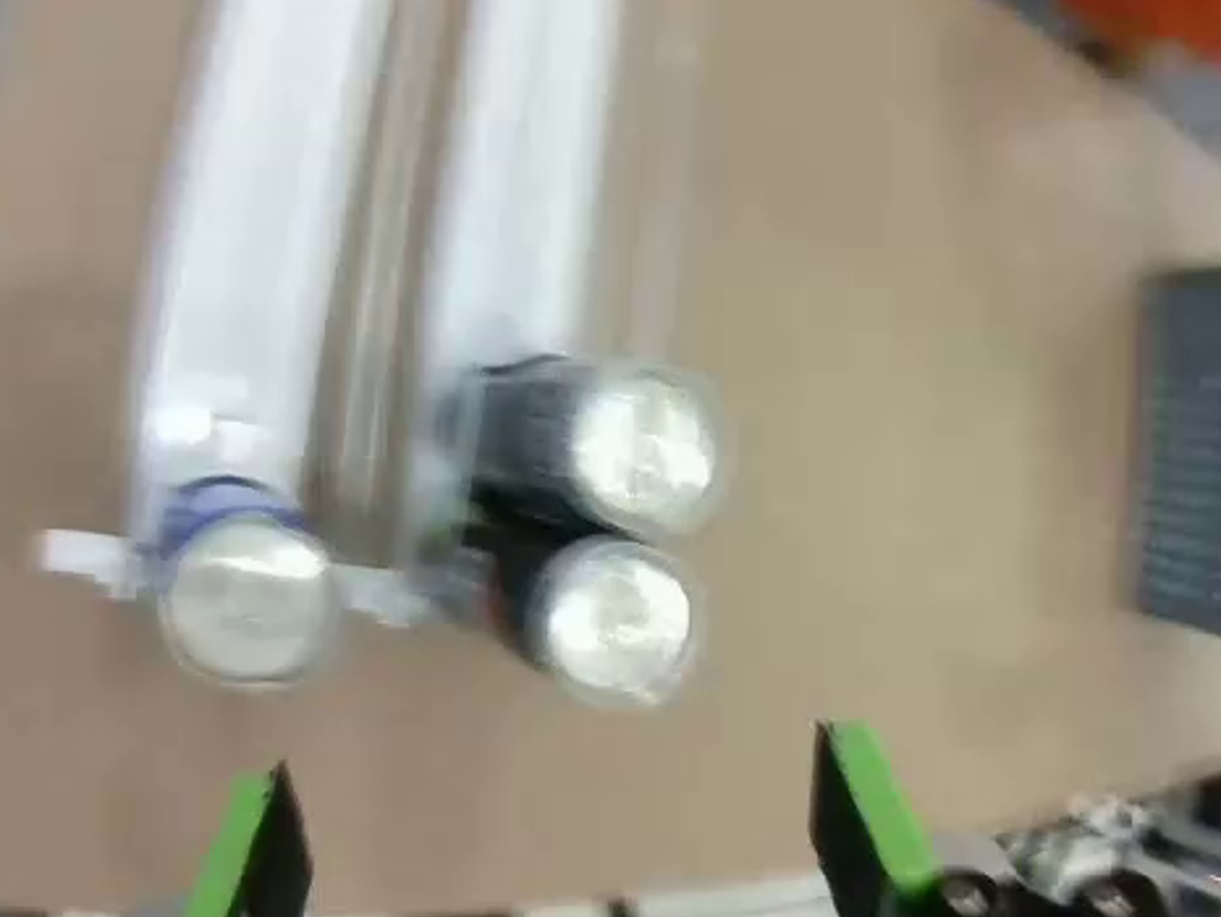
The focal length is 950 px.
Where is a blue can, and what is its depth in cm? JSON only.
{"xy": [242, 590], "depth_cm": 25.5}
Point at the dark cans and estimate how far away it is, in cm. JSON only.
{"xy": [611, 611], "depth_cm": 30.0}
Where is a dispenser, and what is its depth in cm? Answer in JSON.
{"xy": [331, 142], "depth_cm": 38.3}
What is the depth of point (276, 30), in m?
0.365
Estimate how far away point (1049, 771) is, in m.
0.645
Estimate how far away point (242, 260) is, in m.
0.373
